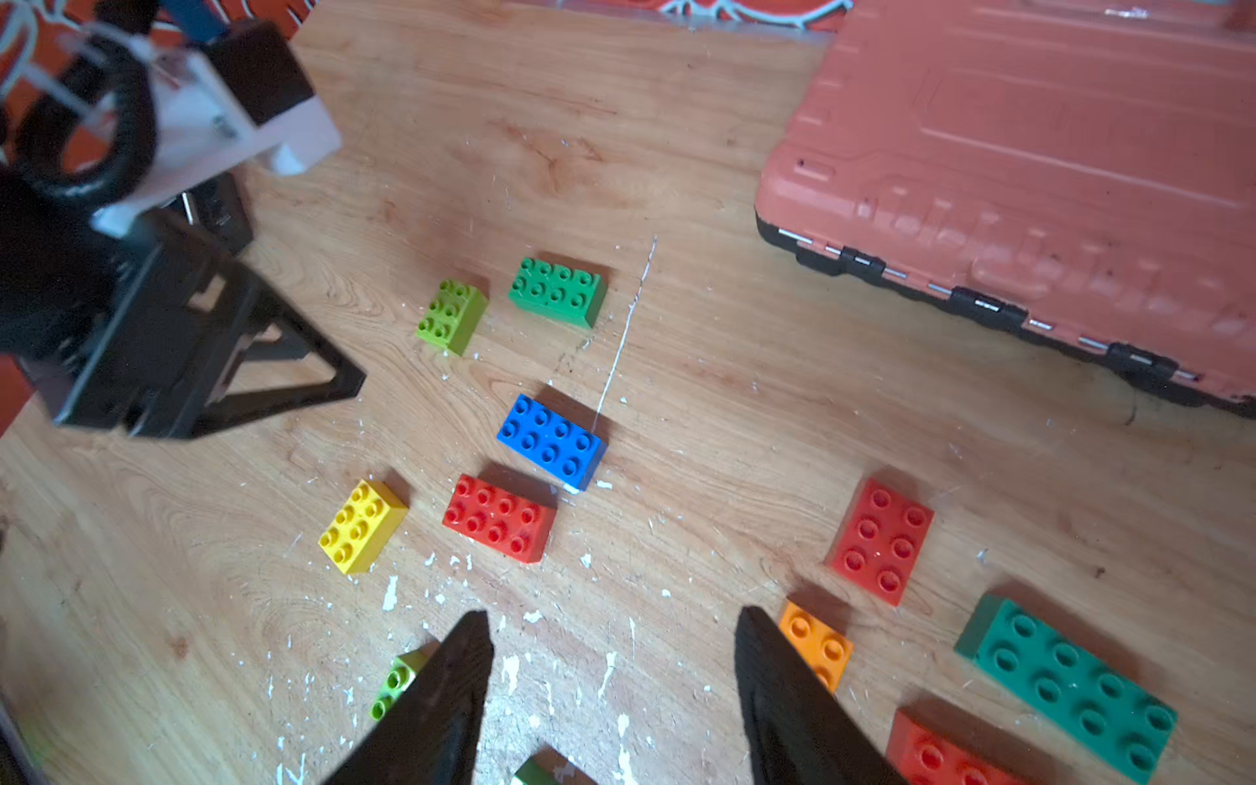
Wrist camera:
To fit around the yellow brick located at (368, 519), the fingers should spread 3.6 cm.
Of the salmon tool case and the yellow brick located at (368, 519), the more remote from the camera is the yellow brick.
